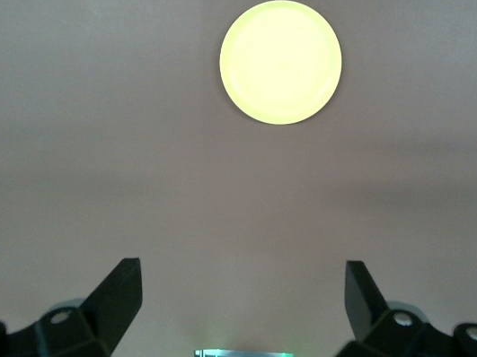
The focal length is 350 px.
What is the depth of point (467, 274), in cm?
62.0
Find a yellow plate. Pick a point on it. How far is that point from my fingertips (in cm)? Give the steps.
Where the fingertips would meet: pixel (247, 269), depth ≈ 16.4 cm
Yellow plate: pixel (280, 56), depth ≈ 53.6 cm
Forward = object depth − fingertip depth = 53.6 − 16.4 = 37.2 cm
Right of the fingertips ≈ 2.7 cm
Down from the fingertips ≈ -19.4 cm
Straight-line distance = √(forward² + right² + down²) = √(37.2² + 2.7² + (-19.4)²) = 42.0 cm
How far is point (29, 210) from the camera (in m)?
0.608
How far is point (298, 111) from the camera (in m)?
0.551
